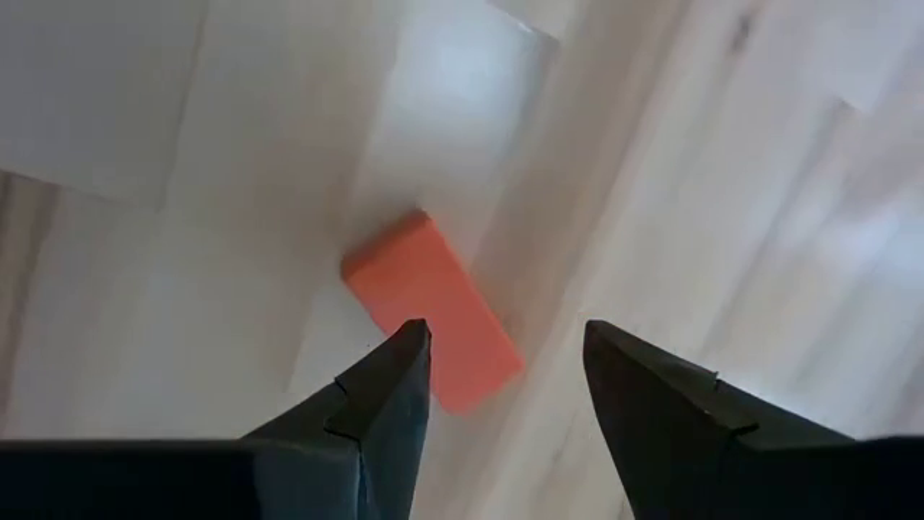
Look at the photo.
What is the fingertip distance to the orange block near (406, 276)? 4.3 centimeters
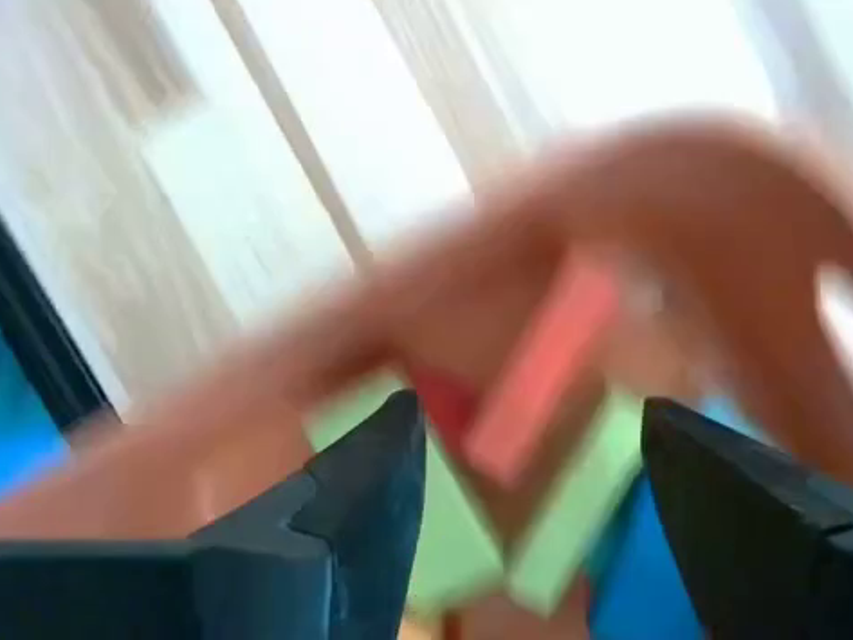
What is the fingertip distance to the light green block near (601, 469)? 6.0 centimeters
